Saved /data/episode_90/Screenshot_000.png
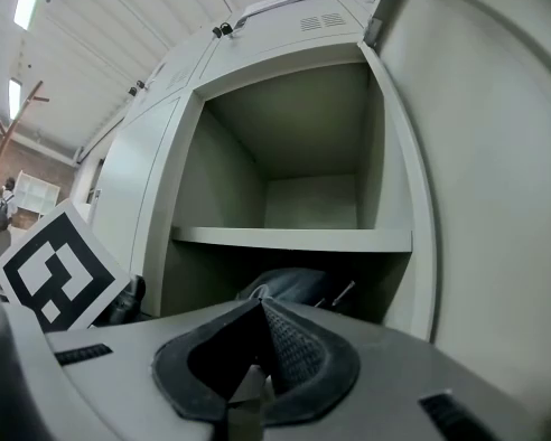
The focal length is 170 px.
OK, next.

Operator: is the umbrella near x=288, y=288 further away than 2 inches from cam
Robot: Yes.
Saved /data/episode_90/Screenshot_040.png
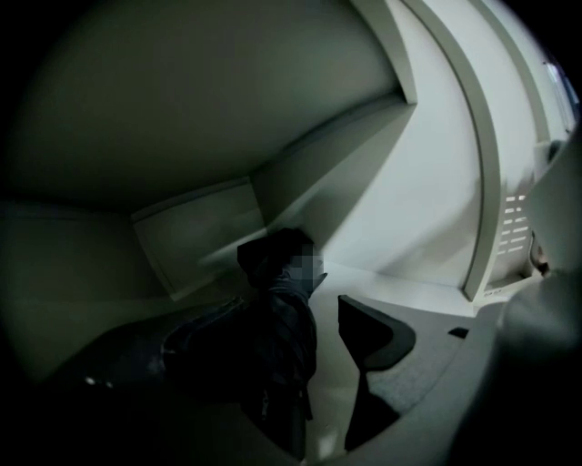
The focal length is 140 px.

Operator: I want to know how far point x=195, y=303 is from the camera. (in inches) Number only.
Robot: 8.9
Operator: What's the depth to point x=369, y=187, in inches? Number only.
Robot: 5.7
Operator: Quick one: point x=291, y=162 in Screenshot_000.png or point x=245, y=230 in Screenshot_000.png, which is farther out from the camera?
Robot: point x=291, y=162 in Screenshot_000.png
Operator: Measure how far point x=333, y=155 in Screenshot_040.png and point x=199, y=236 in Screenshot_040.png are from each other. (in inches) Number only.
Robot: 12.1
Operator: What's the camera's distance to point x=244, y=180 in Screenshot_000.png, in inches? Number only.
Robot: 16.9
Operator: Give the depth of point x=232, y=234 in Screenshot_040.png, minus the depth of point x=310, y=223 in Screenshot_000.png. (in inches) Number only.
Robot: -7.8
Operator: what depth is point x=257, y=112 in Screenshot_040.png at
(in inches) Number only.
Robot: 3.5
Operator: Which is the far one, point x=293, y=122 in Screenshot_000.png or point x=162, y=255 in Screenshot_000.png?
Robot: point x=293, y=122 in Screenshot_000.png
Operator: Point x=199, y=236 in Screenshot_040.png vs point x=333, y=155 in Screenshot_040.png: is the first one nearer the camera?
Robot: No.
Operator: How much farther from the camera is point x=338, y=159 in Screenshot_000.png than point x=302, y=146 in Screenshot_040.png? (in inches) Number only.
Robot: 9.7
